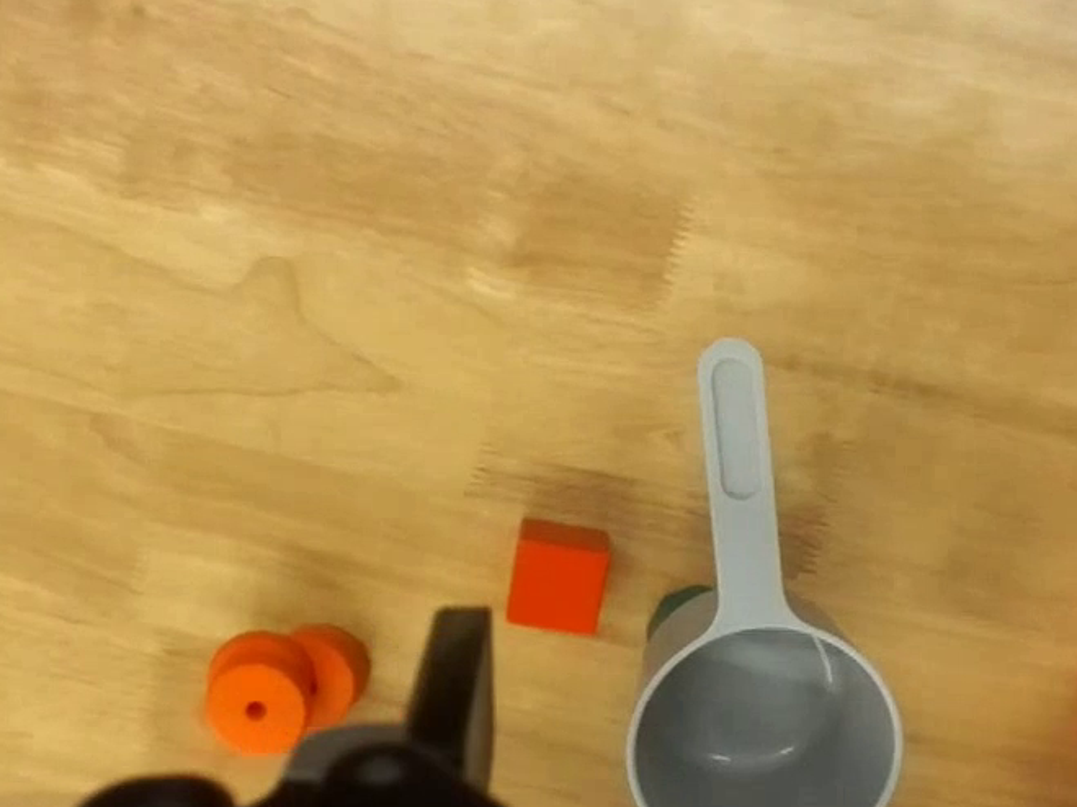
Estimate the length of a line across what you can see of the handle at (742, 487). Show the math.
Actual size ≈ 8.5 cm
Opposite edges: (729, 338), (755, 626)
Apparent size = √((755 - 729)² + (626 - 338)²) = 289 px
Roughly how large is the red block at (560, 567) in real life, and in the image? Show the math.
Actual size ≈ 3.7 cm
Opposite edges: (550, 630), (568, 527)
Apparent size = √((568 - 550)² + (630 - 527)²) = 105 px
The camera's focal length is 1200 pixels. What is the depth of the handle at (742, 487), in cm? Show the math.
Depth = focal length × actual size / apparent size = 1200 × 8.5 / 289 = 35.3 cm
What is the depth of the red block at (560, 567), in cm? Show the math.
Depth = focal length × actual size / apparent size = 1200 × 3.7 / 105 = 42.3 cm
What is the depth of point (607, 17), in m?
0.40
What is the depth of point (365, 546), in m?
0.45
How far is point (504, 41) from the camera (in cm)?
40.6
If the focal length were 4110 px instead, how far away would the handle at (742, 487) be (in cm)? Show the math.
Depth = focal length × actual size / apparent size = 4110 × 8.5 / 289 = 120.9 cm
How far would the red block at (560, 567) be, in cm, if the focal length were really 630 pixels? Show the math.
Depth = focal length × actual size / apparent size = 630 × 3.7 / 105 = 22.2 cm
